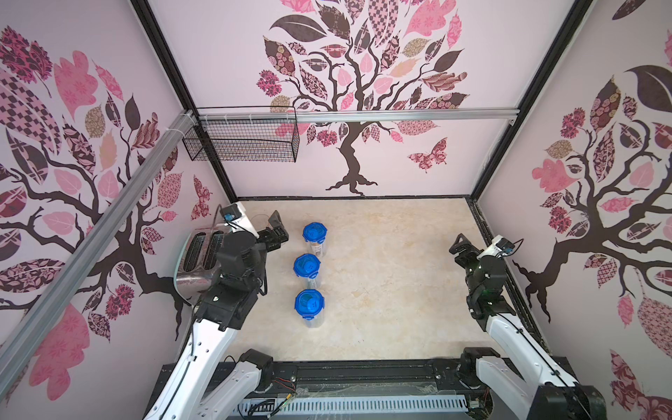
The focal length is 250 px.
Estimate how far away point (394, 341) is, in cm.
82.4
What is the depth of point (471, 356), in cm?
66.9
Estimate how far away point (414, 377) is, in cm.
76.5
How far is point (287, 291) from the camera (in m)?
0.939
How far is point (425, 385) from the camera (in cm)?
74.0
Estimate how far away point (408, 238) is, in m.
1.091
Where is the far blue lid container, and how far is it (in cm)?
(315, 233), 92.2 cm
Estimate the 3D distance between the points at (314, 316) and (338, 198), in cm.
64.2
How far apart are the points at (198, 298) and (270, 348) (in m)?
0.367
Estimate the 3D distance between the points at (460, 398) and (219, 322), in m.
0.703
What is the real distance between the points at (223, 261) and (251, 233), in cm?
7.0
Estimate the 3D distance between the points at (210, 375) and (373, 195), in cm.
99.7
